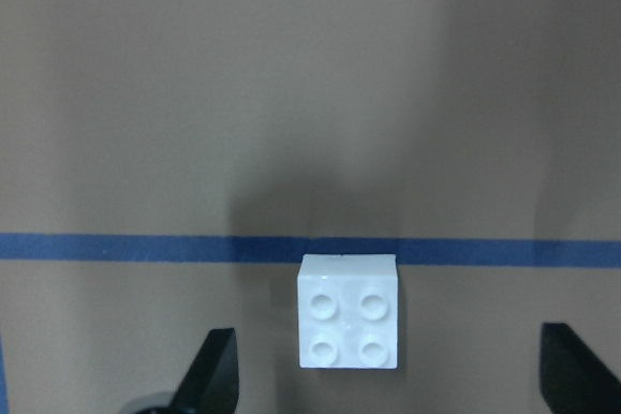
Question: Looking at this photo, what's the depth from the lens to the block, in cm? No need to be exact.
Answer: About 16 cm

